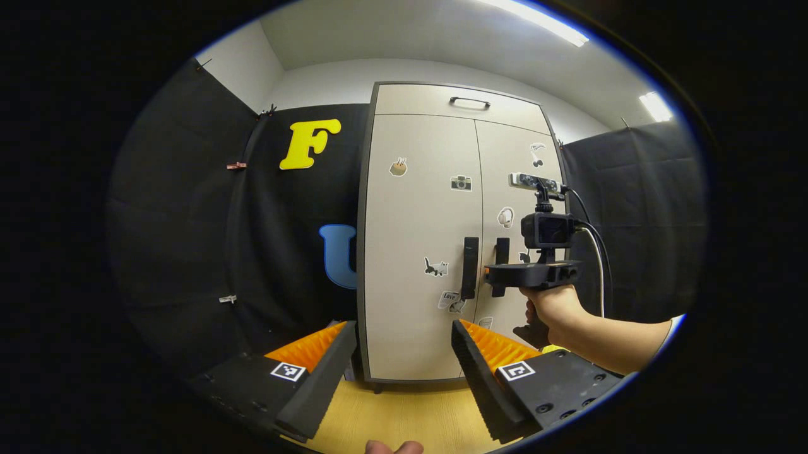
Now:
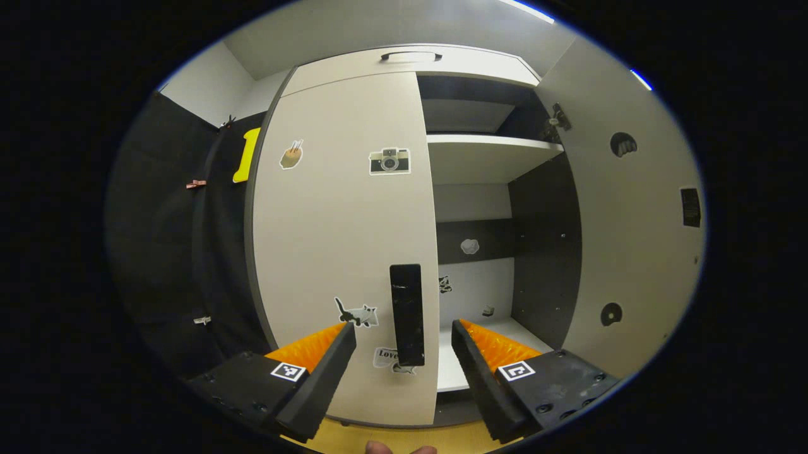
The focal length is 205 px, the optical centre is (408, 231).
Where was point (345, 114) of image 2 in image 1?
[433, 146]
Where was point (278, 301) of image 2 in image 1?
[379, 262]
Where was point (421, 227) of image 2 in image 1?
[476, 220]
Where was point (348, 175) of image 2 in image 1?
[437, 188]
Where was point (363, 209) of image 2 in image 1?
[447, 208]
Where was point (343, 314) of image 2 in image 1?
[427, 268]
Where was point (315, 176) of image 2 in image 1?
[417, 184]
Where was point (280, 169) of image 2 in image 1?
[390, 175]
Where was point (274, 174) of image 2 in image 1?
[385, 179]
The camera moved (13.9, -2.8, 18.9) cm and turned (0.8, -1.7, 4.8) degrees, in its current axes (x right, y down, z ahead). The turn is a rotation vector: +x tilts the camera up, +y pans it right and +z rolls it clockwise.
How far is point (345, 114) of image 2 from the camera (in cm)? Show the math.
Match in image 1: (433, 146)
Lens distortion: too large to triangulate
Estimated depth ~ 23.3 cm
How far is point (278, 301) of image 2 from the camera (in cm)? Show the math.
Match in image 1: (379, 262)
Lens distortion: too large to triangulate
Estimated depth ~ 22.6 cm
